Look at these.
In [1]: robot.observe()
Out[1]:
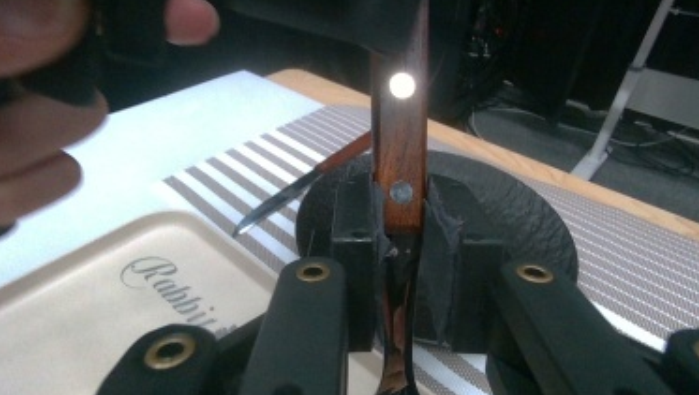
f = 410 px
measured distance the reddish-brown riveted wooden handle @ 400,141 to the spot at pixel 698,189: 1881 millimetres
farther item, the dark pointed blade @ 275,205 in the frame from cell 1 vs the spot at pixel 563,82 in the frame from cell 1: the spot at pixel 563,82 in the frame from cell 1
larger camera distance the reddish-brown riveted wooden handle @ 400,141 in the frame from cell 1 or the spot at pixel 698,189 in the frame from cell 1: the spot at pixel 698,189 in the frame from cell 1
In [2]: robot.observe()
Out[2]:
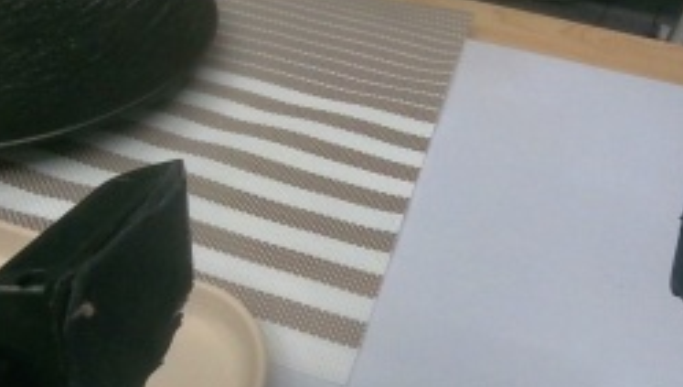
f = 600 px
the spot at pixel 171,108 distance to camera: 302 millimetres
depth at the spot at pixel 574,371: 211 millimetres
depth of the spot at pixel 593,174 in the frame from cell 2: 286 millimetres
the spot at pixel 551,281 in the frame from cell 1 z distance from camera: 68 millimetres
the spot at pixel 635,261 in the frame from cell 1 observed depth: 320 millimetres
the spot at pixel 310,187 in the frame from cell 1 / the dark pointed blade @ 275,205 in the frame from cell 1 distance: 36 millimetres
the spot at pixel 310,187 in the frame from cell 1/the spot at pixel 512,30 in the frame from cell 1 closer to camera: the spot at pixel 310,187 in the frame from cell 1
